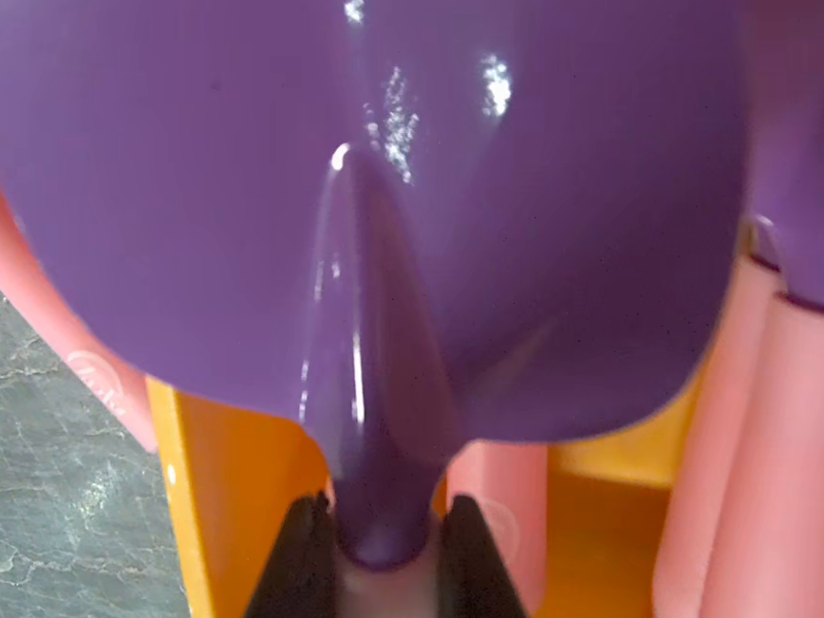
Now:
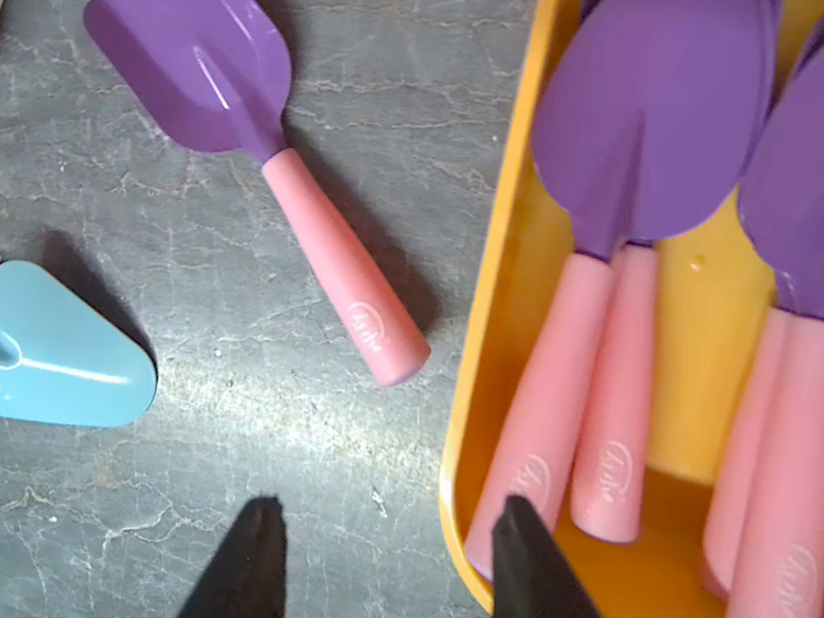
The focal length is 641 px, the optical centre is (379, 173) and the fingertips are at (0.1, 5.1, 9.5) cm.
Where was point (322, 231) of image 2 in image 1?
[6, 253]
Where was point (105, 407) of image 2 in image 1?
out of view
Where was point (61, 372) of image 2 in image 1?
out of view
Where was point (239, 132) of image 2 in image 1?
out of view
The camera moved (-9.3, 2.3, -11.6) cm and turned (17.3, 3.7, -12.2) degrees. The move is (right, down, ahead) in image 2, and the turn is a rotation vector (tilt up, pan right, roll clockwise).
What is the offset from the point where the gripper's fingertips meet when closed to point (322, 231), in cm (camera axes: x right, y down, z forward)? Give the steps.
Same point in image 1: (6, 253)
Lens distortion: small
Corrected for the turn = (6, 253) rotated by (-17.3, -3.7, 12.2) degrees = (-112, 372)
Parallax in x = -112 - 322 = -434 px
Pixels from centre = -112 - 379 = -491 px
Depth = (focal length × move right - pixels from centre × move ahead) / parallax = (641 × (-9.3) - (-491) × (-11.6)) / (-434) = (-5961.3 - 5695.6) / (-434) = -11656.9 / (-434) = 26.9 cm
Right of the camera = (x - centre x) × depth / focal length = (322 - 379) × 26.9 / 641 = -2.4 cm
Down from the camera = (y - centre y) × depth / focal length = (231 - 173) × 26.9 / 641 = 2.4 cm
From the fingertips = (right, down, depth) - fingertips = (-2.4, 2.4, 26.9) - (0.1, 5.1, 9.5) = (-2.5, -2.7, 17.4) cm
Is that point where the fingertips would close? no
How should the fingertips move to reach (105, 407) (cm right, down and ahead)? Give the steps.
Same point in image 1: out of view, so can't triangulate
Depth ≈ 30.8 cm
Right of the camera ≈ -13.2 cm
Down from the camera ≈ 10.5 cm
From the fingertips = (right, down, depth) - fingertips = (-13.2, 10.5, 30.8) - (0.1, 5.1, 9.5) = (-13.3, 5.4, 21.3) cm
Is that point where the fingertips would close? no
